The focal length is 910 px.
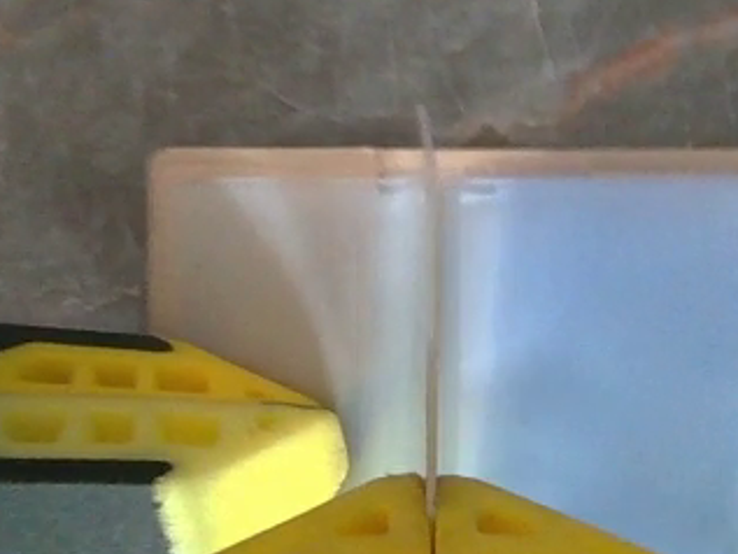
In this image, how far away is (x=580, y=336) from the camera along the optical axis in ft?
0.461

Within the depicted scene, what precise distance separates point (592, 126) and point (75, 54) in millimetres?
154

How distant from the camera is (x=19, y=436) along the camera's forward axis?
0.150 meters

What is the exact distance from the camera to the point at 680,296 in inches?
5.14

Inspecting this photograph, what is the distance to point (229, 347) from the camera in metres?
0.193

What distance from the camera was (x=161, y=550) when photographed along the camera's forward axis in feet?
0.468

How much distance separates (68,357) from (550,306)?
88 millimetres

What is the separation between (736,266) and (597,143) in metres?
0.032

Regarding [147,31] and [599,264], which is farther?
[147,31]

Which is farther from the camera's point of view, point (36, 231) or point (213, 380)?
point (36, 231)

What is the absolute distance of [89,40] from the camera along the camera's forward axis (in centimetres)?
23.8

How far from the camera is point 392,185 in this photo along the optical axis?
0.165 meters

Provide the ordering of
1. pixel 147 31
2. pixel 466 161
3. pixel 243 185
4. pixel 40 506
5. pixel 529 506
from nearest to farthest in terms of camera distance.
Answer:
pixel 529 506, pixel 40 506, pixel 466 161, pixel 243 185, pixel 147 31

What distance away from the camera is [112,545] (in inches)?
5.54

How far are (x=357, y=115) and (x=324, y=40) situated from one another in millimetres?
19

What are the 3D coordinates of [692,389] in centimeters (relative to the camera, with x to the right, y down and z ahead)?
(4.7, 1.6, 13.0)

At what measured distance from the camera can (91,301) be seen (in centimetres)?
23.7

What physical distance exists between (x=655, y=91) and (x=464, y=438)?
0.213 ft

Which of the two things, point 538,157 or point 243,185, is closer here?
point 538,157

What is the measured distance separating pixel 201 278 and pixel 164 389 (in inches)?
1.24

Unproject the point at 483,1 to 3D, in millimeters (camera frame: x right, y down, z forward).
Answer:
(20, -50, 158)

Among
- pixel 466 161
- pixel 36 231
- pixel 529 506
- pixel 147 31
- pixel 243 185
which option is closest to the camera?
pixel 529 506

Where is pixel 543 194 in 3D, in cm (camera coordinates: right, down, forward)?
(2.8, -1.3, 14.5)
